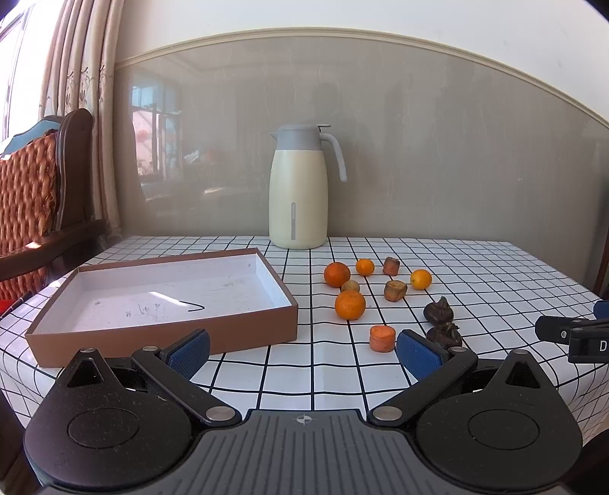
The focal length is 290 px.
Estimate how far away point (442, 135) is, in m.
0.651
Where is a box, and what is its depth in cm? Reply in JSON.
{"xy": [117, 308], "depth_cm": 35.3}
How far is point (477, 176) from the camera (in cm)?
68.2
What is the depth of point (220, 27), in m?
0.565
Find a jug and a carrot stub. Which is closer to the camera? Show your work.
Jug: at (299, 178), depth ~ 57.2 cm
Carrot stub: at (381, 334), depth ~ 29.1 cm
Depths: 29.1 < 57.2
Answer: carrot stub
